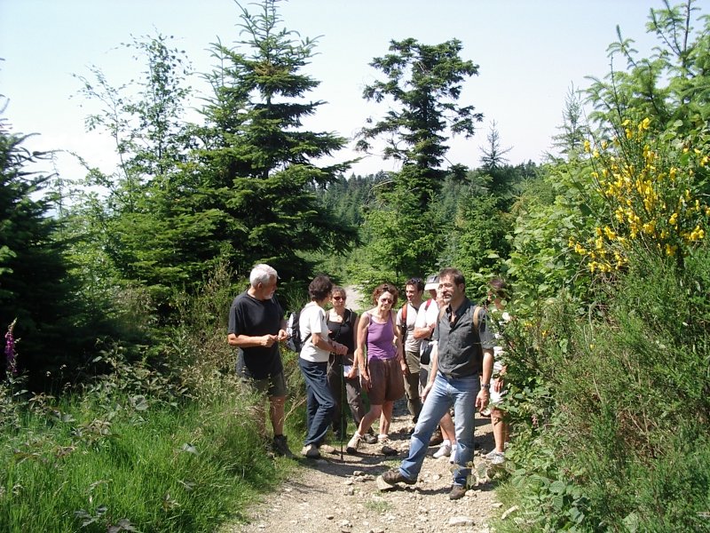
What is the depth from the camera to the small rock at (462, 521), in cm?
482.4
